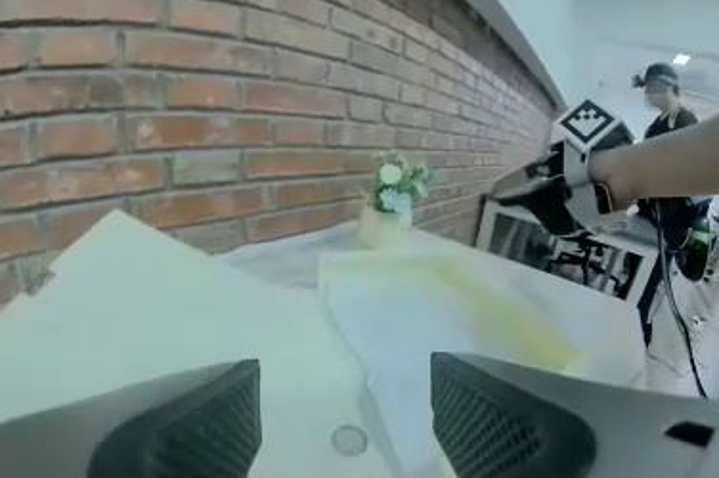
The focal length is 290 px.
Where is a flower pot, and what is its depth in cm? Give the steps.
Location: (381, 228)
Edge pixels: (359, 225), (406, 231)
Apparent size = sqrt((406 - 359)^2 + (231 - 225)^2) = 47 px
True size: about 9.5 cm
Distance = focal length * true size / apparent size = 290 * 9.5 / 47 = 58.6 cm
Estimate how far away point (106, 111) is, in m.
0.313
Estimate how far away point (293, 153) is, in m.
0.542
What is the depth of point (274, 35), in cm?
44.3
